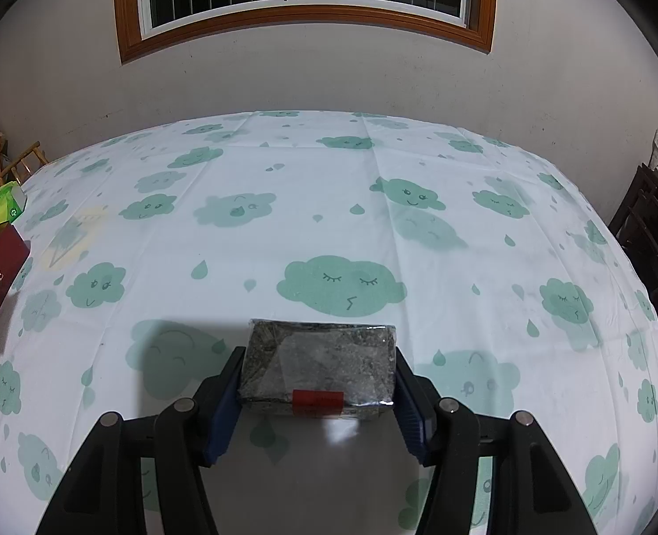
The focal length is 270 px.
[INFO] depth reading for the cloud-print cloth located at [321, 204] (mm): 207
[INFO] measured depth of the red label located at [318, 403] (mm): 85
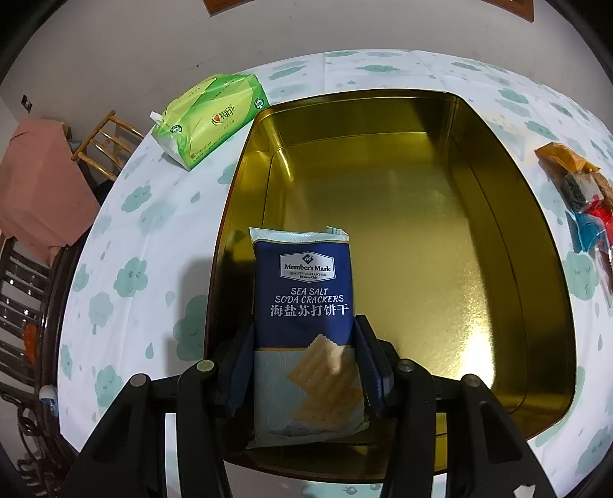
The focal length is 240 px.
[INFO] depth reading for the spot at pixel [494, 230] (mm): 128
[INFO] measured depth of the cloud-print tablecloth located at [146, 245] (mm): 204
